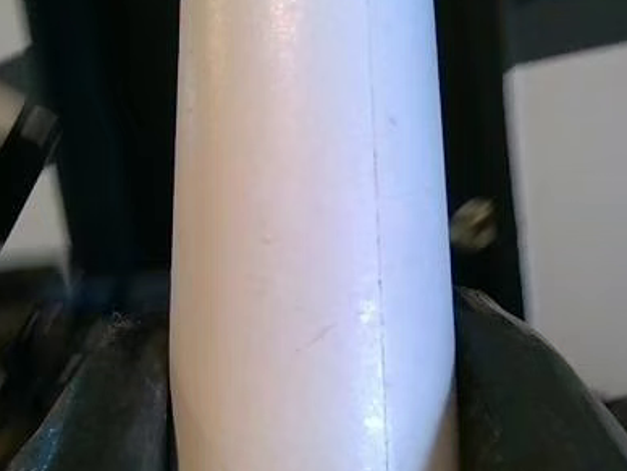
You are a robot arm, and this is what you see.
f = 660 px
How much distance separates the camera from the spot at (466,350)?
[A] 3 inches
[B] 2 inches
[A]
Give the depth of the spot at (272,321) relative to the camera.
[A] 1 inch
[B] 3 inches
[B]
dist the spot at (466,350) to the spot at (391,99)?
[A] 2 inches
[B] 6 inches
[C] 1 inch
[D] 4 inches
[C]
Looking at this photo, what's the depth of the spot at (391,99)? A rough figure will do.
3 inches
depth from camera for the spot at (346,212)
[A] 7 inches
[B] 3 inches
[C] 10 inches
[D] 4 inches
[B]
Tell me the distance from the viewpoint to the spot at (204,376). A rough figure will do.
3 inches
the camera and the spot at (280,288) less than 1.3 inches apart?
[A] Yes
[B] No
[B]
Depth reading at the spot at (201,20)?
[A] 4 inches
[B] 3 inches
[B]
